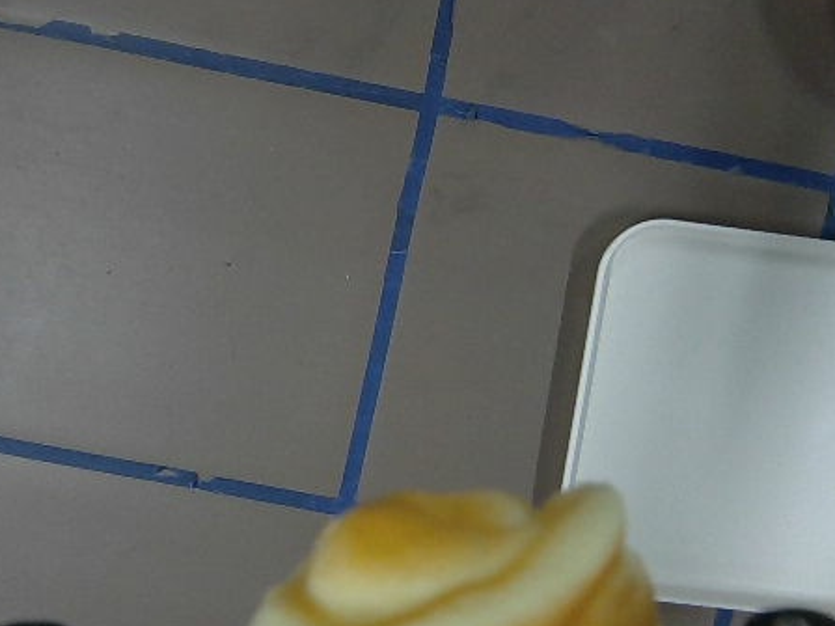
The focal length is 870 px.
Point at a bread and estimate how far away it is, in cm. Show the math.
Position in the image: (453, 606)
Edges: (261, 604), (653, 604)
Size in the image = 653 - 261 = 392 px
Real size ~ 5.8 cm
Depth = focal length * real size / size in the image = 870 * 5.8 / 392 = 12.9 cm
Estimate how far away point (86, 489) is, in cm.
50.5
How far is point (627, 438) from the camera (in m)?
0.500
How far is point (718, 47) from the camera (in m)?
0.474
